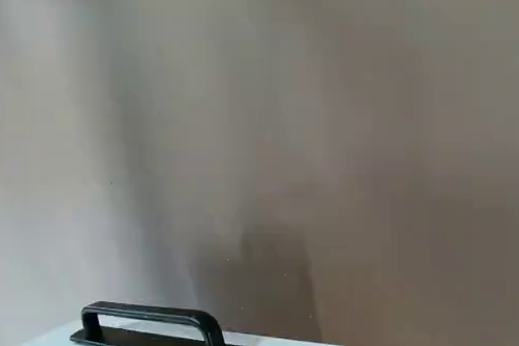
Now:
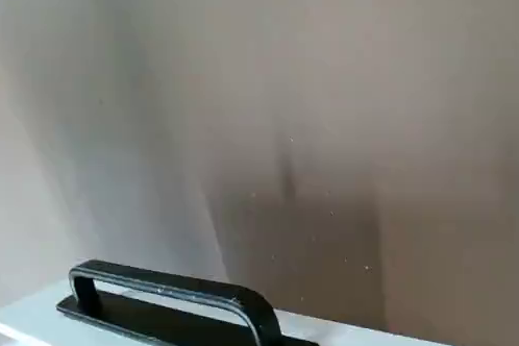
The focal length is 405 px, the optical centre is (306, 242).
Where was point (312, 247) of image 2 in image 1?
[267, 300]
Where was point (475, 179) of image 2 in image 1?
[373, 254]
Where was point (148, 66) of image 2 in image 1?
[147, 162]
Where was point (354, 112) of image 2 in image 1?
[293, 205]
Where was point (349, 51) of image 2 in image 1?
[288, 166]
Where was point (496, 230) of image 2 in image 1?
[390, 290]
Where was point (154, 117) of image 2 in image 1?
[150, 198]
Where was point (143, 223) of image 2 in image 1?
[134, 279]
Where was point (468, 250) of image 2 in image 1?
[373, 304]
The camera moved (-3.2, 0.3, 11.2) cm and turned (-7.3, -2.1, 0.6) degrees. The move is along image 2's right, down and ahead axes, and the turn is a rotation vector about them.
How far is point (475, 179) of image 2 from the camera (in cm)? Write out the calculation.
In image 1: (373, 254)
Lens distortion: small
Corrected for the turn = (373, 254) rotated by (7.3, 2.1, -0.6) degrees = (389, 201)
Shift in x = 389 - 475 = -86 px
Pixels from centre = 389 - 306 = 83 px
Depth = (focal length * move right - pixels from centre * move ahead) / shift = (405 * (-3.2) - 83 * 11.2) / (-86) = (-1296 - 929.6) / (-86) = -2225.6 / (-86) = 25.9 cm
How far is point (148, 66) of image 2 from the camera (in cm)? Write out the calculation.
In image 1: (147, 162)
Lens distortion: small
Corrected for the turn = (147, 162) rotated by (7.3, 2.1, -0.6) degrees = (158, 110)
Shift in y = 110 - 66 = 44 px
Pixels from centre = 110 - 242 = -132 px
Depth = (focal length * move down - pixels from centre * move ahead) / shift = (405 * 0.3 - (-132) * 11.2) / 44 = (121.5 - (-1478.4)) / 44 = 1599.9 / 44 = 36.4 cm
